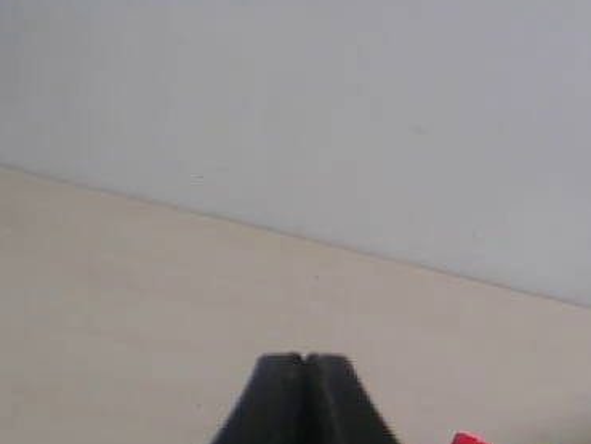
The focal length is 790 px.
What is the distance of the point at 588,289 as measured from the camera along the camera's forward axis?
742mm

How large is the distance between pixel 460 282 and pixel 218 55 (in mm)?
297

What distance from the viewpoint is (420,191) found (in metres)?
0.70

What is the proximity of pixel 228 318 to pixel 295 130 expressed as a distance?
0.19 m

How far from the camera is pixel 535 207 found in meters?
0.71

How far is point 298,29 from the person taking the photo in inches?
25.11

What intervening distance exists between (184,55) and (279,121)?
96 millimetres

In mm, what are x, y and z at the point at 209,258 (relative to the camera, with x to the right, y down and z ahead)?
(-69, 30, 634)

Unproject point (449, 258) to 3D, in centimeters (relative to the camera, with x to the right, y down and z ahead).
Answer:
(14.2, 3.4, 72.8)

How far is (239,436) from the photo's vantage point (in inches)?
3.56

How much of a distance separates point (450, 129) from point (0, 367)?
16.00 inches

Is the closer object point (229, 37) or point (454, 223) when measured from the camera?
point (229, 37)

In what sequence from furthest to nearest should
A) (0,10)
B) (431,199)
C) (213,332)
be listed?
(431,199) > (0,10) > (213,332)

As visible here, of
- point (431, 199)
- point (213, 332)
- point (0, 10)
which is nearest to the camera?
point (213, 332)

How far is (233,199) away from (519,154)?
0.26 meters

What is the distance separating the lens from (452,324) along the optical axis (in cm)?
64.3

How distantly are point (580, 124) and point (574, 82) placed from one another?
1.50 inches

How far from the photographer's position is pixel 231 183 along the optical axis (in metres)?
0.70

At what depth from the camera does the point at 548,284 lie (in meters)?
0.74

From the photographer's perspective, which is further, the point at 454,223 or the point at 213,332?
the point at 454,223

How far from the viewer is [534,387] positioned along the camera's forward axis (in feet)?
1.93

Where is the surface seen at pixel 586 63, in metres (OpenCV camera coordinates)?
(0.241, -0.131, 0.650)

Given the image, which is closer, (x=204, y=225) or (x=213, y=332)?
(x=213, y=332)
